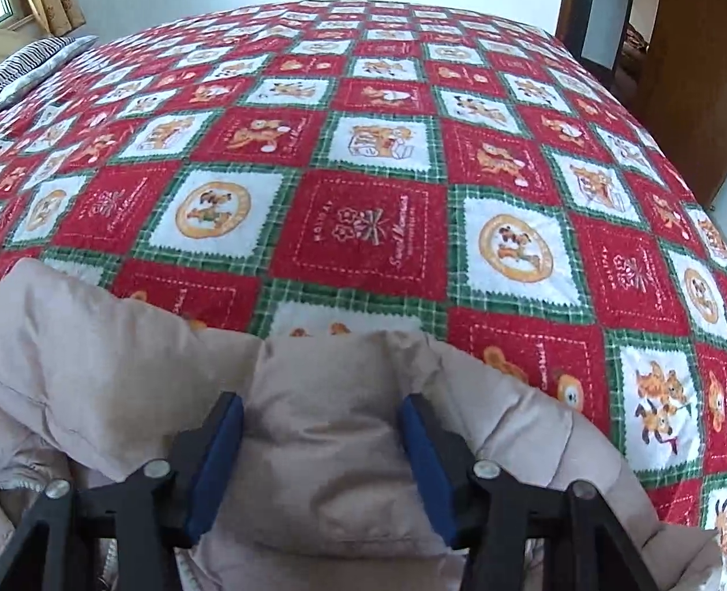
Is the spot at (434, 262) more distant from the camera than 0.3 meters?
no
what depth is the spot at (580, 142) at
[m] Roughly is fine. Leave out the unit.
0.29
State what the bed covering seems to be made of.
Fabric
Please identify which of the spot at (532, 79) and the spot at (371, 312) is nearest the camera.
spot at (371, 312)
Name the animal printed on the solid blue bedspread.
It's not solid blue; it's a multicolored checked print with bears.
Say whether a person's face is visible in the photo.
No, no face is visible.
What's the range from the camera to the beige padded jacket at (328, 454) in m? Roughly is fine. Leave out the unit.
0.10
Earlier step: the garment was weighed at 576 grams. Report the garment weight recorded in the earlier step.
The garment weighed 576 grams.
